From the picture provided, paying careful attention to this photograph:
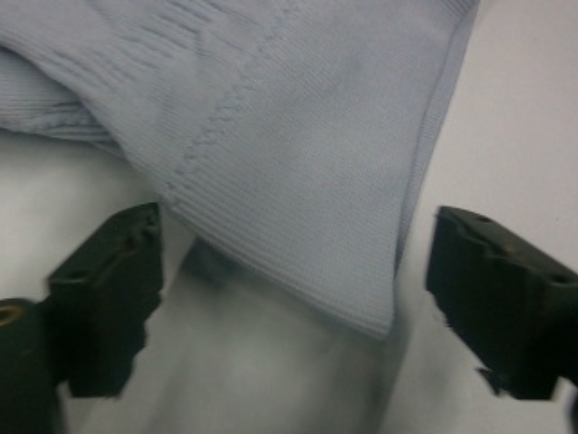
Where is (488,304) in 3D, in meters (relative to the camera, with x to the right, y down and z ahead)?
(0.037, 0.016, 0.076)

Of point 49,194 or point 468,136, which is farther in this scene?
point 468,136

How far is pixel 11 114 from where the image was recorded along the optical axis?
98 millimetres

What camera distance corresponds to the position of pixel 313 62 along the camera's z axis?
11.5 cm

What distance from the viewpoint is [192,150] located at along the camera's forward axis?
0.306 ft

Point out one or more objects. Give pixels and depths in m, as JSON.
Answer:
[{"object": "fabric", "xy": [311, 172], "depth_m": 0.107}]

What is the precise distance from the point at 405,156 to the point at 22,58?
0.371ft

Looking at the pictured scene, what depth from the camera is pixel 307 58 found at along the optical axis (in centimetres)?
11.4

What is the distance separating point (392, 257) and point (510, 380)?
0.041m

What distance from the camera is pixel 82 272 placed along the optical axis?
6.2 cm

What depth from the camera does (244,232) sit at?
9.3 cm

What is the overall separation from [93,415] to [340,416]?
63 mm

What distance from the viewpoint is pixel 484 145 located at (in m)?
0.137

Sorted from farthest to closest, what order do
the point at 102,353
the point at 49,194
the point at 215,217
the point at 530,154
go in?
1. the point at 530,154
2. the point at 49,194
3. the point at 215,217
4. the point at 102,353

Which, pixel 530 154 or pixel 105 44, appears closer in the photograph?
pixel 105 44

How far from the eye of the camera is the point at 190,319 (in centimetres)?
10.7

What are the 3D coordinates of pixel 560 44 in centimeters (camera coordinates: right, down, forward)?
(10.3, -6.6, 15.7)

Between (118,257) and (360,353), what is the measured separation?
7.1 centimetres
